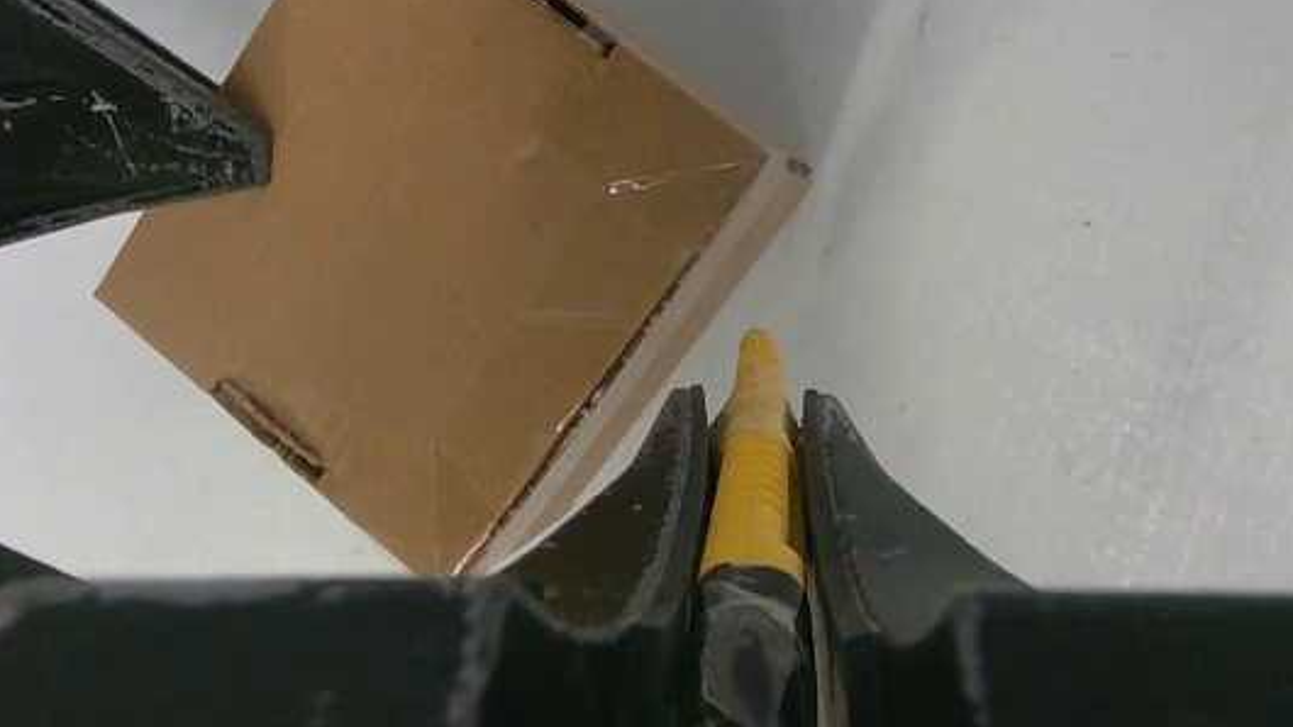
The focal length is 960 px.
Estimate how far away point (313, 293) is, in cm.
19.4
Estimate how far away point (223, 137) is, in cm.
18.6
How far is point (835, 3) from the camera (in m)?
0.230
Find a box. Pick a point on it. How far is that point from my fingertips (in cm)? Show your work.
Where the fingertips would meet: pixel (762, 415), depth ≈ 14.9 cm
Box: pixel (501, 225), depth ≈ 18.6 cm
Forward = object depth - fingertip depth = 18.6 - 14.9 = 3.7 cm
Right of the fingertips ≈ -5.1 cm
Down from the fingertips ≈ -3.3 cm
Straight-line distance = √(forward² + right² + down²) = √(3.7² + (-5.1)² + (-3.3)²) = 7.1 cm
